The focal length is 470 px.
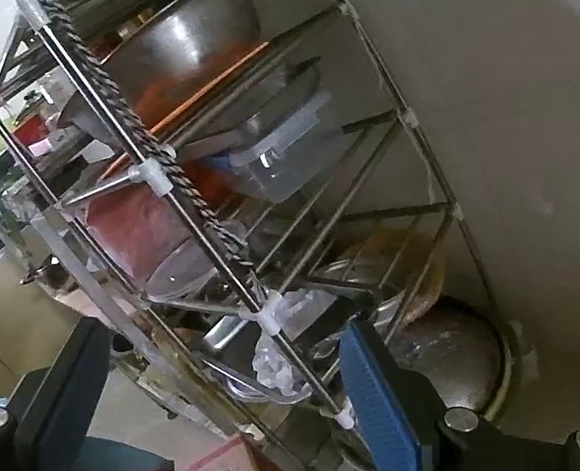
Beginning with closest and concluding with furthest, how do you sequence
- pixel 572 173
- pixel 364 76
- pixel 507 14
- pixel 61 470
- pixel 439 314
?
pixel 61 470 < pixel 507 14 < pixel 572 173 < pixel 364 76 < pixel 439 314

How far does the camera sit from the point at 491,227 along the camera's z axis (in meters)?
0.780

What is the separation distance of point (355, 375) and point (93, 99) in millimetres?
358

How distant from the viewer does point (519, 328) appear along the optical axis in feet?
2.906

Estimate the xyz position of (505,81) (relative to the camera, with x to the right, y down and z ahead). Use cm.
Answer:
(30.2, -20.0, 57.3)

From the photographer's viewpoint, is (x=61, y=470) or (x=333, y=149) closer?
(x=61, y=470)

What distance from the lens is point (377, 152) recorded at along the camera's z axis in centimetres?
64.6

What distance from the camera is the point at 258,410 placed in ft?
3.014

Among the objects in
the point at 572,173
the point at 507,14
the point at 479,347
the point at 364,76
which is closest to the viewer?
the point at 507,14

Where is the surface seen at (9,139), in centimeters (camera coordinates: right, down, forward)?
(-40.8, -13.7, 59.4)

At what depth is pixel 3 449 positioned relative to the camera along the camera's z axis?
0.066m

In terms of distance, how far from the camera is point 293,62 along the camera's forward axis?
72.2 centimetres

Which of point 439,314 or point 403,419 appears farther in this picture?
point 439,314

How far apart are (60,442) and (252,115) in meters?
0.559

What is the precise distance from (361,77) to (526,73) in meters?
0.267

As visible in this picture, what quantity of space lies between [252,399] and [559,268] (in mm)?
563

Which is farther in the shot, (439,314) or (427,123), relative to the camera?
(439,314)

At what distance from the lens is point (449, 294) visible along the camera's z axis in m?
0.950

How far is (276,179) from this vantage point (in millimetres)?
670

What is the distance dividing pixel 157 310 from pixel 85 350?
68.5 centimetres

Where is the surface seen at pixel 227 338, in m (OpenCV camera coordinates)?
(-0.106, 0.182, 0.813)

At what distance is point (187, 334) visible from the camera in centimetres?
80.4

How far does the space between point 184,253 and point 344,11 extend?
439 mm
